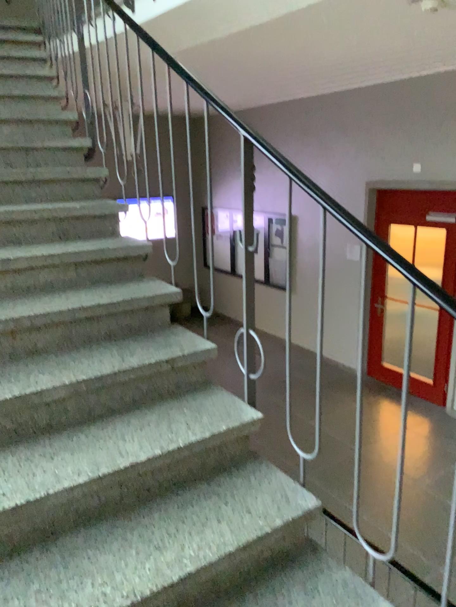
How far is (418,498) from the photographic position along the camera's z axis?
164 inches

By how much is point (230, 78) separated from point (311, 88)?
35.6 inches

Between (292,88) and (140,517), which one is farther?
(292,88)

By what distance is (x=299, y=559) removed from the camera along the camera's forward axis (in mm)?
1515

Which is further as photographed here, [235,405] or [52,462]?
[235,405]

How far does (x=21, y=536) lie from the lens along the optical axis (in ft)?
4.30

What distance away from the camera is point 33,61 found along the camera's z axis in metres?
3.64

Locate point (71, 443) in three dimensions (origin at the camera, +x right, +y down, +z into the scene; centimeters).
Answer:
(-48, 46, 157)

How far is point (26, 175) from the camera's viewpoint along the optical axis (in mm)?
2674

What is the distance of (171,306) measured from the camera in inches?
87.2

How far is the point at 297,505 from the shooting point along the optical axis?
1516mm

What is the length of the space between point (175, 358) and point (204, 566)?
712 millimetres

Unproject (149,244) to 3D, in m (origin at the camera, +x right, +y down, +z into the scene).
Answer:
(-0.35, -0.24, 2.28)

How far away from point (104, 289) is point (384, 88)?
153 inches

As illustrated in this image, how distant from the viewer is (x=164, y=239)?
230 centimetres

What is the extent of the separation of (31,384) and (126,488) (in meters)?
0.47

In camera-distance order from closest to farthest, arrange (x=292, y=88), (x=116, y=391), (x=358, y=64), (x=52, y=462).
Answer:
(x=52, y=462), (x=116, y=391), (x=358, y=64), (x=292, y=88)

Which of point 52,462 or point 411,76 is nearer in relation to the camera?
point 52,462

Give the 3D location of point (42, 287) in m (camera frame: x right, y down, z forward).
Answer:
(-0.77, -0.04, 2.12)

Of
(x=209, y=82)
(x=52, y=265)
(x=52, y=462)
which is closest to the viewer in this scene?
(x=52, y=462)

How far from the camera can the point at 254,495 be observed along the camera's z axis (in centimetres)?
156

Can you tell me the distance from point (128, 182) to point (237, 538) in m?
1.75

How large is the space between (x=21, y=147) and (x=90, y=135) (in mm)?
396
